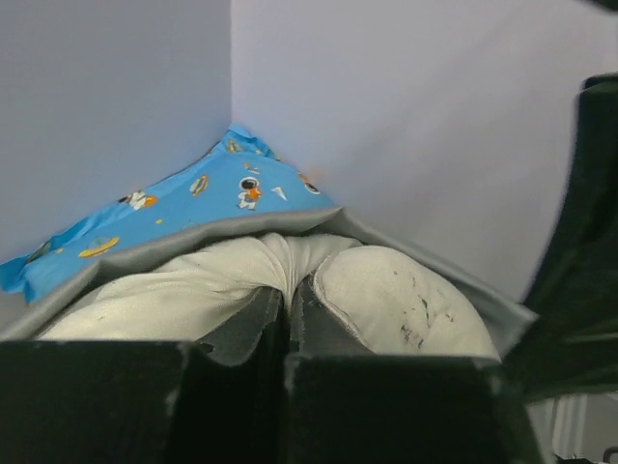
Prompt: Distance, the white pillow at (x=386, y=290) to point (x=563, y=168), in centimeters?
Response: 50.2 cm

Prompt: distance from camera to the white pillow at (x=386, y=290), in centimeters?
Response: 11.0 cm

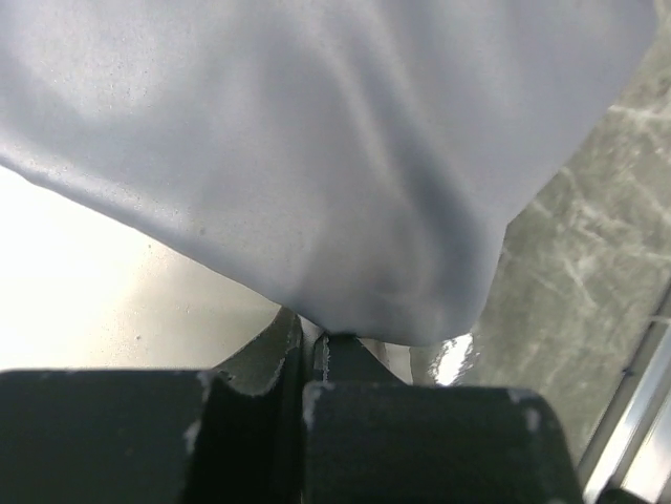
Prompt: Distance, point (x=546, y=192) to point (x=568, y=184), in centimeters?
Response: 1.5 cm

Prompt: distance from camera to point (x=546, y=192), in centimeters?
Response: 26.7 cm

